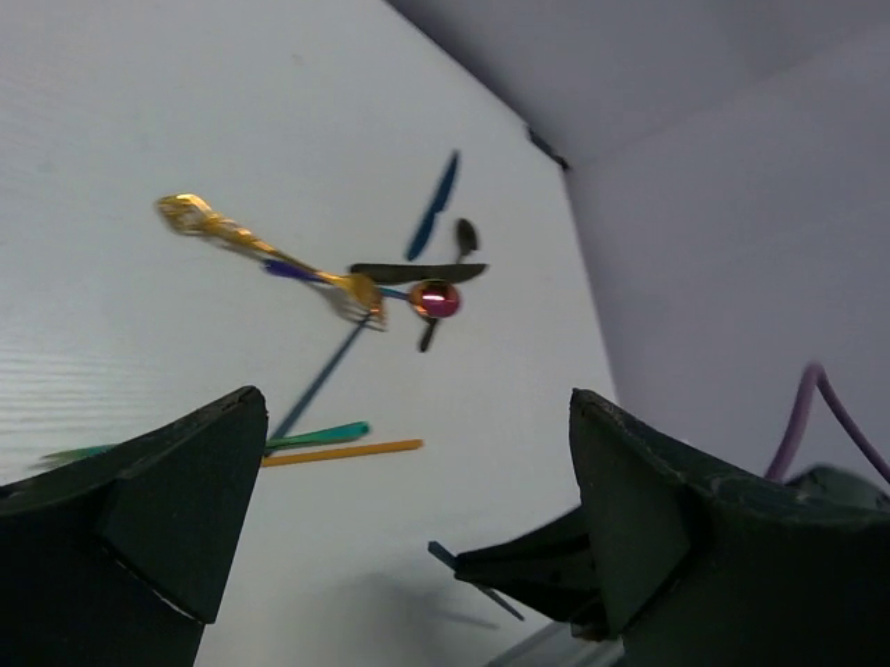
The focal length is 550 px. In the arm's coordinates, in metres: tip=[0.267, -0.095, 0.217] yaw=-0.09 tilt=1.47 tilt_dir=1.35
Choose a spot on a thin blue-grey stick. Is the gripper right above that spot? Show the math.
Thin blue-grey stick: pixel (335, 360)
Where the gripper would land: (90, 503)
Offset right in the image ≈ 0.137 m
Offset up in the image ≈ 0.132 m
Image right, in the arm's axes = (cos(yaw), sin(yaw)) = (cos(-0.09), sin(-0.09)) = (0.996, -0.090)
Image up, in the arm's axes = (-sin(yaw), cos(yaw)) = (0.090, 0.996)
Move = offset right × image right + offset up × image up = 0.137 × (0.996, -0.090) + 0.132 × (0.090, 0.996) = (0.148, 0.119) m
New position = tip + move = (0.267, -0.095) + (0.148, 0.119) = (0.415, 0.024) m
Distance to move = √(0.148² + 0.119²) = 0.190 m
Lined up (within 0.02 m)? 0.190 ≥ 0.02, so no
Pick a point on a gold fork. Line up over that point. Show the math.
Gold fork: pixel (187, 211)
Where the gripper would land: (90, 503)
Offset right in the image ≈ 0.000 m
Offset up in the image ≈ 0.181 m
Image right, in the arm's axes = (cos(yaw), sin(yaw)) = (cos(-0.09), sin(-0.09)) = (0.996, -0.090)
Image up, in the arm's axes = (-sin(yaw), cos(yaw)) = (0.090, 0.996)
Move = offset right × image right + offset up × image up = 0.000 × (0.996, -0.090) + 0.181 × (0.090, 0.996) = (0.016, 0.180) m
New position = tip + move = (0.267, -0.095) + (0.016, 0.180) = (0.283, 0.085) m
Distance to move = √(0.016² + 0.180²) = 0.181 m
Lined up before moving (within 0.02 m)? 0.181 ≥ 0.02, so no
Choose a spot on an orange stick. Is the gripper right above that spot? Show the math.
Orange stick: pixel (403, 445)
Where the gripper would land: (90, 503)
Offset right in the image ≈ 0.217 m
Offset up in the image ≈ 0.087 m
Image right, in the arm's axes = (cos(yaw), sin(yaw)) = (cos(-0.09), sin(-0.09)) = (0.996, -0.090)
Image up, in the arm's axes = (-sin(yaw), cos(yaw)) = (0.090, 0.996)
Move = offset right × image right + offset up × image up = 0.217 × (0.996, -0.090) + 0.087 × (0.090, 0.996) = (0.224, 0.067) m
New position = tip + move = (0.267, -0.095) + (0.224, 0.067) = (0.491, -0.028) m
Distance to move = √(0.224² + 0.067²) = 0.234 m
Lined up (within 0.02 m)? 0.234 ≥ 0.02, so no
